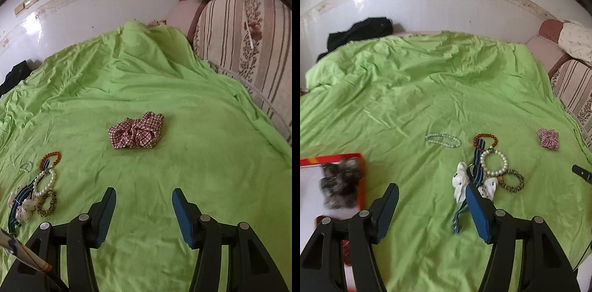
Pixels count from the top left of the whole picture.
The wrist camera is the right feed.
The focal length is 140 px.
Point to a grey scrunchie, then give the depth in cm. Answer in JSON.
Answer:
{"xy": [340, 184], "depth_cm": 16.0}

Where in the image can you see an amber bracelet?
(487, 137)

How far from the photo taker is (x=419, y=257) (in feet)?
0.50

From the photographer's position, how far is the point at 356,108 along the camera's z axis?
35.3cm

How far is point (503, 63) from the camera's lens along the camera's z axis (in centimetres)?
45.3

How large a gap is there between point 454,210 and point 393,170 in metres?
0.14

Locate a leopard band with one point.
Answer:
(512, 181)

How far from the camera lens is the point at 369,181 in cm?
22.6

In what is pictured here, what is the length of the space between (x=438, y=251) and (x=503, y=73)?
0.59 metres

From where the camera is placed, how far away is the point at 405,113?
0.35 meters

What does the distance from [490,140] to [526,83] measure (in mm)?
312

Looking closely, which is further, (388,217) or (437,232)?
(437,232)

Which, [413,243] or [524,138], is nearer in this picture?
[413,243]

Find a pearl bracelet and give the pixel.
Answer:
(493, 163)

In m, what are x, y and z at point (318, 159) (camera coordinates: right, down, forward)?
(-0.275, 0.026, 0.204)

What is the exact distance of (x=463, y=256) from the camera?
165 millimetres

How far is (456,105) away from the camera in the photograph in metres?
0.39

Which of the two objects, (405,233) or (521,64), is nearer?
(405,233)

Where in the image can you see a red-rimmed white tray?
[363,177]

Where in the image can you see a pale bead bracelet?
(443,139)

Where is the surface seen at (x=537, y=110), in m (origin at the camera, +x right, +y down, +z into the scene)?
(0.338, -0.130, 0.412)

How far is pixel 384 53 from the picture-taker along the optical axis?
373 mm

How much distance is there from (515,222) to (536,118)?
0.45 m
